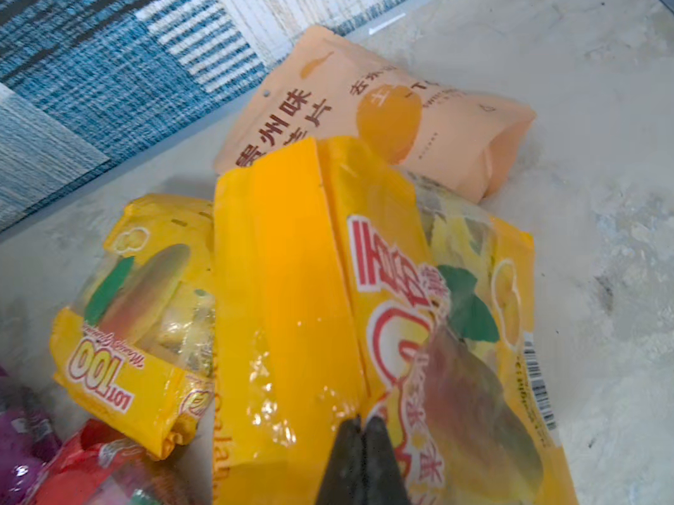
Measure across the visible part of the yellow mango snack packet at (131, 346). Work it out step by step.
Physical size ≈ 17.0 cm
Endpoints: (129, 436), (136, 200)
Size in pixels = sqrt((136 - 129)^2 + (436 - 200)^2) = 236 px
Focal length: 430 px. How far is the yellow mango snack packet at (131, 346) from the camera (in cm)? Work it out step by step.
Distance = focal length * physical size / size in pixels = 430 * 17.0 / 236 = 31.0 cm
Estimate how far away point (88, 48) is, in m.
0.395
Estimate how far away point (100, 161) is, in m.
0.495
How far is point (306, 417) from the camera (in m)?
0.093
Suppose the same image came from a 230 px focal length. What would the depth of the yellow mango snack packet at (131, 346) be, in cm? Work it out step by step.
Distance = focal length * physical size / size in pixels = 230 * 17.0 / 236 = 16.6 cm
